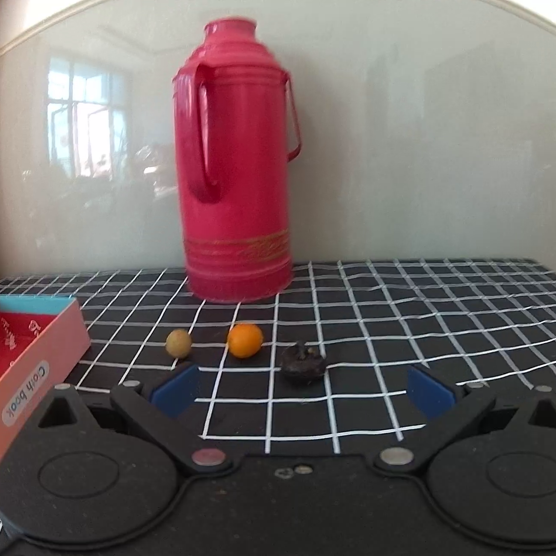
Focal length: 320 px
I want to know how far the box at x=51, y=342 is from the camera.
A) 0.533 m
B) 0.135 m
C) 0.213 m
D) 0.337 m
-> C
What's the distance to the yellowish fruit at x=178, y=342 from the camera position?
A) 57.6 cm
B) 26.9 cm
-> B
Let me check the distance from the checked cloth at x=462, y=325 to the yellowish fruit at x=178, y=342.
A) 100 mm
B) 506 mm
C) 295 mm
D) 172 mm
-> C
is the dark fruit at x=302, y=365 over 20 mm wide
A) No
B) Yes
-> B
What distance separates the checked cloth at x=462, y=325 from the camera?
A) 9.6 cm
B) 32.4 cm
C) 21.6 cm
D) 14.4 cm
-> B
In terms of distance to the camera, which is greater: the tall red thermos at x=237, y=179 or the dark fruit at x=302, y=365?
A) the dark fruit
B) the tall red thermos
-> B
